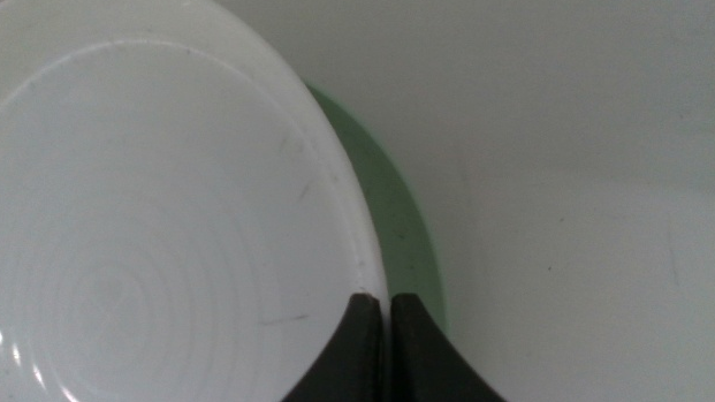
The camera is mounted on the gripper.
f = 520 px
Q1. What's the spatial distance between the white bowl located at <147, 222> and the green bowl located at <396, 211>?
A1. Around 3.1in.

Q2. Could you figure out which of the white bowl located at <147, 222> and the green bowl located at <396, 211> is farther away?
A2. the green bowl

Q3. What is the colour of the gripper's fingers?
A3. The gripper's fingers are black.

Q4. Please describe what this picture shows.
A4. The picture shows a large, round white dish-like object overlapping a round green object on a pale surface, with dark gripper fingers at the lower edge.

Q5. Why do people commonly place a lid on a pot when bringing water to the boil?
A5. A lid traps heat, so the water boils sooner.

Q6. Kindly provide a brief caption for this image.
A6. Overlapping round dishes beside a gripper

